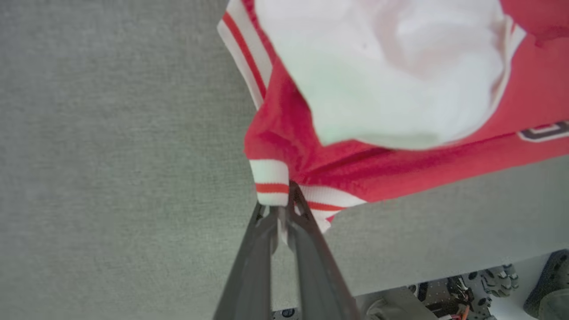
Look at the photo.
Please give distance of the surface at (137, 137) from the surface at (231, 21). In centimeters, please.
Looks like 8.2 cm.
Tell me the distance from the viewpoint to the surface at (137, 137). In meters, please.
Depth: 0.123 m.
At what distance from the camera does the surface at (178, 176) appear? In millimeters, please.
Maybe 130 mm.
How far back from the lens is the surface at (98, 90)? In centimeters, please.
11.6 cm or so.
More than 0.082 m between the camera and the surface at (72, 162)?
yes
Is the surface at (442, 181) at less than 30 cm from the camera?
yes
